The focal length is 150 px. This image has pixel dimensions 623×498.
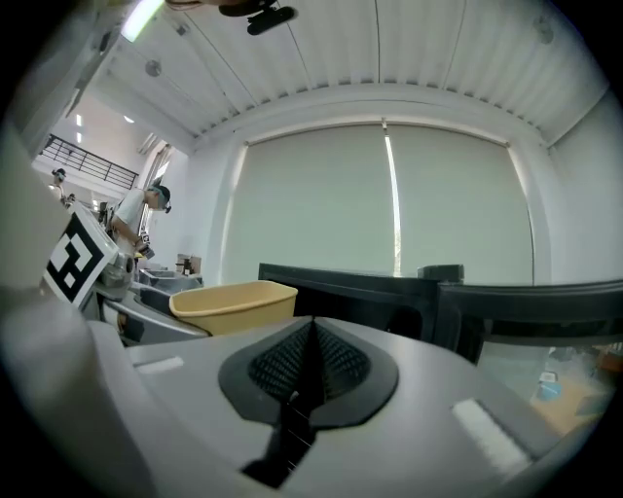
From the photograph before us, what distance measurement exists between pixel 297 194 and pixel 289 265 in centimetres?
66.8

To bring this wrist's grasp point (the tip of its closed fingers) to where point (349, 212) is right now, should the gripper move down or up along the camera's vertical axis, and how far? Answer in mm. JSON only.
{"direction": "up", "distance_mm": 339}

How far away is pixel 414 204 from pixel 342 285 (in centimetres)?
120.9

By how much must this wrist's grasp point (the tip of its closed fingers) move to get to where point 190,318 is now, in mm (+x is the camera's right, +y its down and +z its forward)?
(-112, 16, 2)

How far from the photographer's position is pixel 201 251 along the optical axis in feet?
4.493

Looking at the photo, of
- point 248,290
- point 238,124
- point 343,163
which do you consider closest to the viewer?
point 248,290

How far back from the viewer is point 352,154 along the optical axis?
1.241 metres

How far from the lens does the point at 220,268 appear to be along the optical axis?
1.498 m

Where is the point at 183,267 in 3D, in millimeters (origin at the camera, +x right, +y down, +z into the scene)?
(-1377, 224, 1251)

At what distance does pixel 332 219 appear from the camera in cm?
121.8

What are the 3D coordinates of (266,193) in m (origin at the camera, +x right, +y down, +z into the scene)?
(-0.497, -0.564, 1.450)

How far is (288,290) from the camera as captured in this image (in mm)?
238

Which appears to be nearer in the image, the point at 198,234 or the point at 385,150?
the point at 385,150

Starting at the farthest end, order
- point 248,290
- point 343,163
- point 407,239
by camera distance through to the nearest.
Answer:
point 343,163
point 407,239
point 248,290

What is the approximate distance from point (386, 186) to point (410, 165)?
325mm

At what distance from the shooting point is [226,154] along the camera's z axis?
1499 mm

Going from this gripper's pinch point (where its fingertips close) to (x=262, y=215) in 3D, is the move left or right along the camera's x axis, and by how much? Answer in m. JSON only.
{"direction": "left", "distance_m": 0.512}

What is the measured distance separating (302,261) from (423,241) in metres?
1.002

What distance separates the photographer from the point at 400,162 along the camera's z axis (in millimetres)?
1110

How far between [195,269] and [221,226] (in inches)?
22.09

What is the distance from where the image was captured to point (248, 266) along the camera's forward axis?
1399 millimetres

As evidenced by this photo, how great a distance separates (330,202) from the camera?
1241mm

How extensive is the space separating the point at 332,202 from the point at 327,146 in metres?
0.650

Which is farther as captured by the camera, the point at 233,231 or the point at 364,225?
the point at 233,231

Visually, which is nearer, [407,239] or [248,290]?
[248,290]

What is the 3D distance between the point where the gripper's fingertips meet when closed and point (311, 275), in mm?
143

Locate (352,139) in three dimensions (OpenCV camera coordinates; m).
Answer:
(0.393, -1.079, 1.260)
